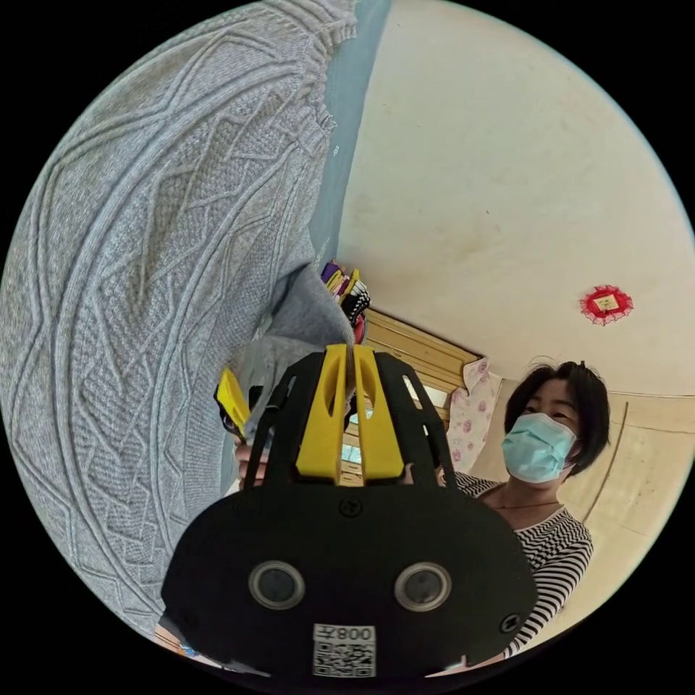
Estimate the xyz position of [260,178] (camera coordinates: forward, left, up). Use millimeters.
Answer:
(141, 87, 167)

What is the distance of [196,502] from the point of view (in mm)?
214

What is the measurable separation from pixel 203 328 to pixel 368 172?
56.8 cm

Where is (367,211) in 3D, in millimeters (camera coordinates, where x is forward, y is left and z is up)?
(603, -54, 485)

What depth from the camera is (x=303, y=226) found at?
0.305m

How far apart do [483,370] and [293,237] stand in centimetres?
212.3

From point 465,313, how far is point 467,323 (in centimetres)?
16.6

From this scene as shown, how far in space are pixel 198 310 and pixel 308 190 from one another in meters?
0.243

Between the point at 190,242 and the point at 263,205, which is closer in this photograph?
the point at 190,242

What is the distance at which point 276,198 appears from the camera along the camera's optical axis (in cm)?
18.4

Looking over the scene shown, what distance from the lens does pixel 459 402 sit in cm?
178.8

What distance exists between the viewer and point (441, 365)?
1.797 m

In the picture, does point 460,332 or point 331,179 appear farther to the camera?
point 460,332

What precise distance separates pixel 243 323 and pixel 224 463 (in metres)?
0.309

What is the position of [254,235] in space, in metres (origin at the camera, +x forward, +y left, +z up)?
(0.183, 0.105, 0.125)

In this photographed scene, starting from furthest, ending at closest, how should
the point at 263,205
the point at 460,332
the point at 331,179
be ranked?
the point at 460,332, the point at 331,179, the point at 263,205

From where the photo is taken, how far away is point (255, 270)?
22.2cm

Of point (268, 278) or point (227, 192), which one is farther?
point (268, 278)

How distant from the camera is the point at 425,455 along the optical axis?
6.4 centimetres

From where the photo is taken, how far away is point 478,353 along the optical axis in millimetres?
1821

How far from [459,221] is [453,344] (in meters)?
1.542

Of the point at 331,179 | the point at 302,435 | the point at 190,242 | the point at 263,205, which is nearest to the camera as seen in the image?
the point at 302,435

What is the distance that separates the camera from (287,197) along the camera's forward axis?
20.5cm
